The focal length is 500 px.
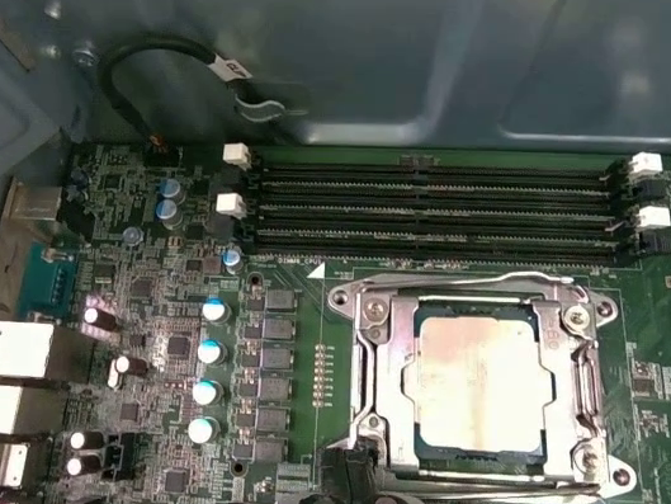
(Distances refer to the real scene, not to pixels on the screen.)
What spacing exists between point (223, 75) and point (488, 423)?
0.145 metres

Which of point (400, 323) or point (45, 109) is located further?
point (400, 323)

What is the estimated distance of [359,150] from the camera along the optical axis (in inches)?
8.03

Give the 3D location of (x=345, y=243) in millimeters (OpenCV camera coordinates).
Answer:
(4, -3, 190)

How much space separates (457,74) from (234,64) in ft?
0.239

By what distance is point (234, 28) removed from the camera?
0.495 ft

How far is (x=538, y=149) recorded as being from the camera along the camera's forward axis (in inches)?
7.99

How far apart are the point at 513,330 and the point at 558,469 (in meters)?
0.046

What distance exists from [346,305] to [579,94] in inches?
4.19

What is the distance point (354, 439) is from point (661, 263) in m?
0.130

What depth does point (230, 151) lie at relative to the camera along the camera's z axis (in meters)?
0.186

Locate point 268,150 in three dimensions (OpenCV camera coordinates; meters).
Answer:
(-0.027, -0.041, 0.205)

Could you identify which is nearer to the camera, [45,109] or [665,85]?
[45,109]

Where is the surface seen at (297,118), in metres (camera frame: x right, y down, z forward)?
(-0.015, -0.051, 0.196)

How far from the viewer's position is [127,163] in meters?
0.205

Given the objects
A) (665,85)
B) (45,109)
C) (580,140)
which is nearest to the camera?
(45,109)

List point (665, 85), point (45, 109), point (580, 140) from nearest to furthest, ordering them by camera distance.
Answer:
1. point (45, 109)
2. point (665, 85)
3. point (580, 140)

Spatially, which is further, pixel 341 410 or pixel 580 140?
pixel 580 140

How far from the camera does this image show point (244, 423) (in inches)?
6.71

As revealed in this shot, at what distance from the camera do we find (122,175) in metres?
0.203

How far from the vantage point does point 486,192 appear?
196mm

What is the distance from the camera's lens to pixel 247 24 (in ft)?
0.492

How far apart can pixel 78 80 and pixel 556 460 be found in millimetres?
197
